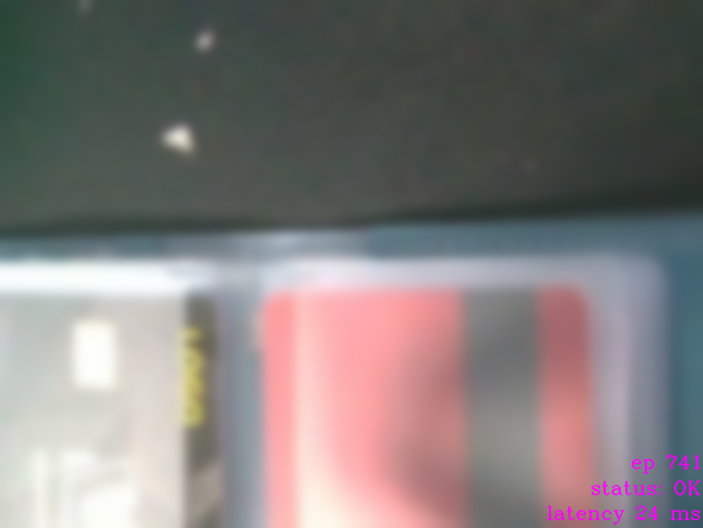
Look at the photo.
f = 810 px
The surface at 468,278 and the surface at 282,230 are 0.043 metres apart.
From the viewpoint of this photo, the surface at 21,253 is 0.172 metres away.
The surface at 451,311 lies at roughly 0.109 metres from the camera.
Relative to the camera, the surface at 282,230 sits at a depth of 0.140 metres.
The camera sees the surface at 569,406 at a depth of 0.100 metres.
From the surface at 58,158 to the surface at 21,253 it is 0.021 metres.
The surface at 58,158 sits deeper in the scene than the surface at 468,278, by 0.060 metres.
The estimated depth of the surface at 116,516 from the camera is 0.139 metres.
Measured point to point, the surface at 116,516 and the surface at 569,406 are 0.082 metres apart.
